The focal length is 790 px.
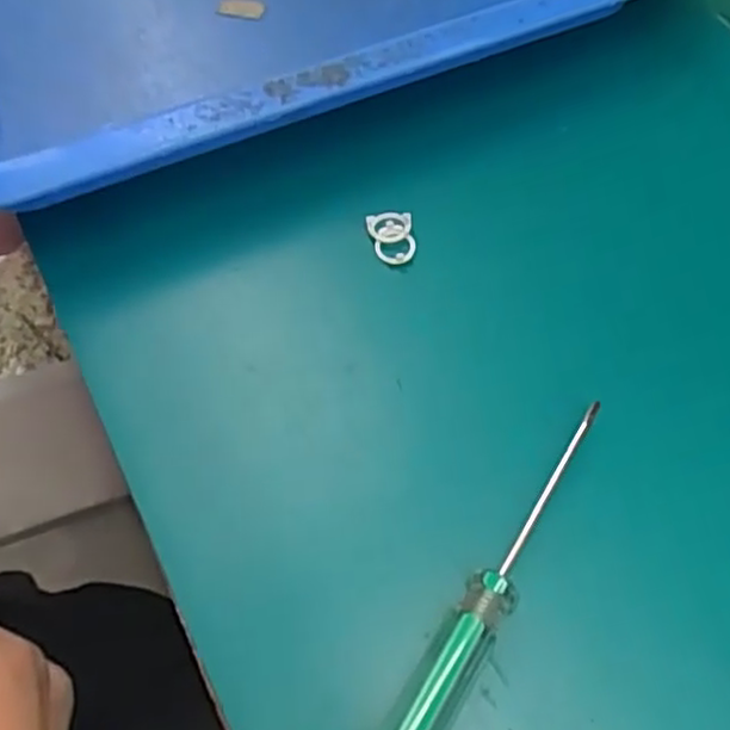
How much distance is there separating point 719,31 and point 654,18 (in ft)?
0.10

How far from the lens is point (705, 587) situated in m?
0.31

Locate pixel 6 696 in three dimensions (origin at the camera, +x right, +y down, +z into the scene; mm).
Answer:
(-64, 59, 157)

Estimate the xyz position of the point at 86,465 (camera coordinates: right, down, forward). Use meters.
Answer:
(-0.209, 0.074, 0.637)

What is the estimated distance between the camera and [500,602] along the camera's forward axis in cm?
21.8

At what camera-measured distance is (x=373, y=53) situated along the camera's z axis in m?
0.27

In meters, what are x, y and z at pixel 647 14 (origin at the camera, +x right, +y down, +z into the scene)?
(0.126, -0.156, 0.326)

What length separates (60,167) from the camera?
0.25m

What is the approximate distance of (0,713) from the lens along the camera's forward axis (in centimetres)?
15.6

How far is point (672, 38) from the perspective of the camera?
324 millimetres

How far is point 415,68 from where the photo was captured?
0.27 metres

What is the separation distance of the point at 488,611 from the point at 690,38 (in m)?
0.26

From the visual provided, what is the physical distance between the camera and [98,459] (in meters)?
0.64

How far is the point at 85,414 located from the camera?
2.094 ft

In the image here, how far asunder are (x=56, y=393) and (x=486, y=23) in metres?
0.49
